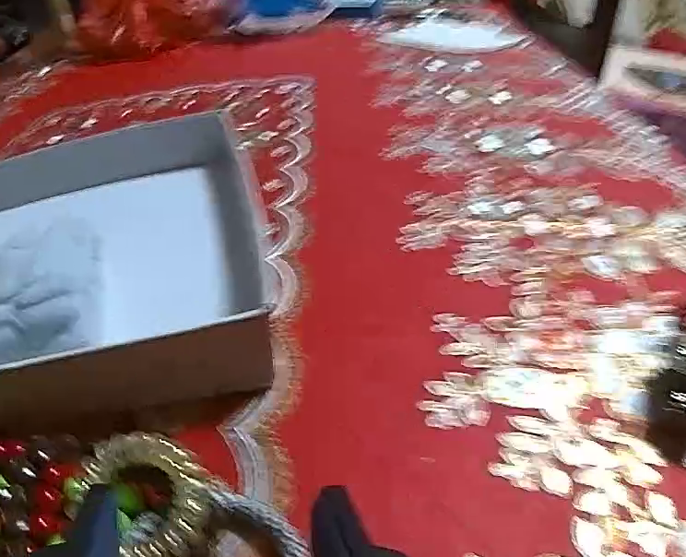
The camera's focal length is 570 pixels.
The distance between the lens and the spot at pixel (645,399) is 186 mm.
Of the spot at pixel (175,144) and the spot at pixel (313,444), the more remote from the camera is the spot at pixel (175,144).
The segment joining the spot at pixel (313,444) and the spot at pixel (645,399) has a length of 124 mm.
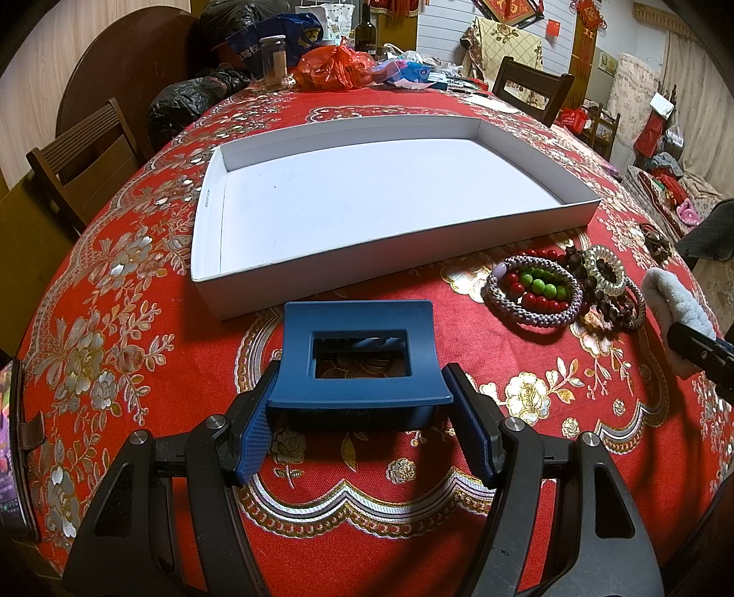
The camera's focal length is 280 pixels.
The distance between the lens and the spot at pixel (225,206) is 215 mm.
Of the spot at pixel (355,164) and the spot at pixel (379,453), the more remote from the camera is the spot at pixel (355,164).
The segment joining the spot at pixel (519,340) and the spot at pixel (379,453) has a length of 95 mm.
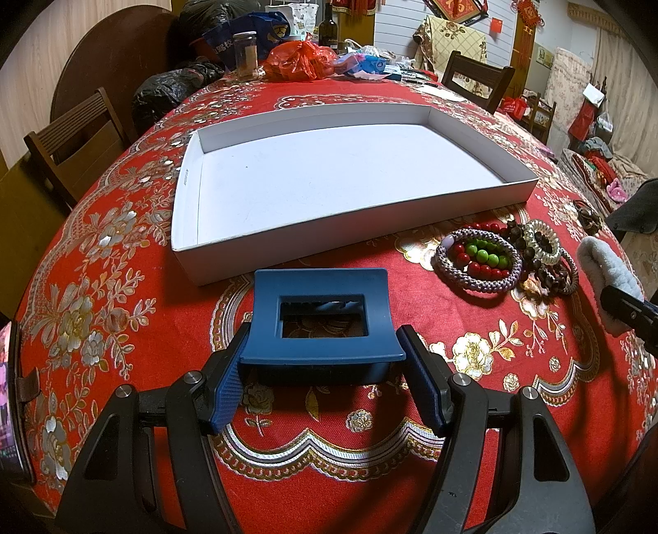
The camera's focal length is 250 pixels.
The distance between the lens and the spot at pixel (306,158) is 237 mm.
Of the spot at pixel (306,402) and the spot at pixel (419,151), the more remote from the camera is the spot at pixel (419,151).
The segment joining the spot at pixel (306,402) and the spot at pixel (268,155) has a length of 233 mm.
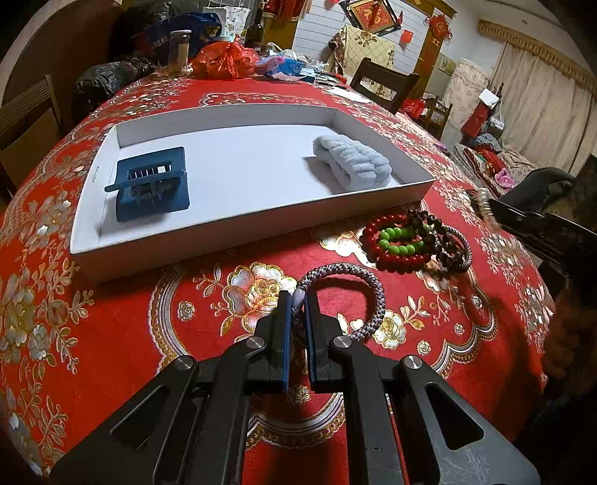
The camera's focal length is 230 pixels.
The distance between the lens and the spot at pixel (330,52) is 2028 mm.
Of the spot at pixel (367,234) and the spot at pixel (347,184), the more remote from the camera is the spot at pixel (347,184).
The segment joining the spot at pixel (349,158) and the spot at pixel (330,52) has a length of 2923 mm.
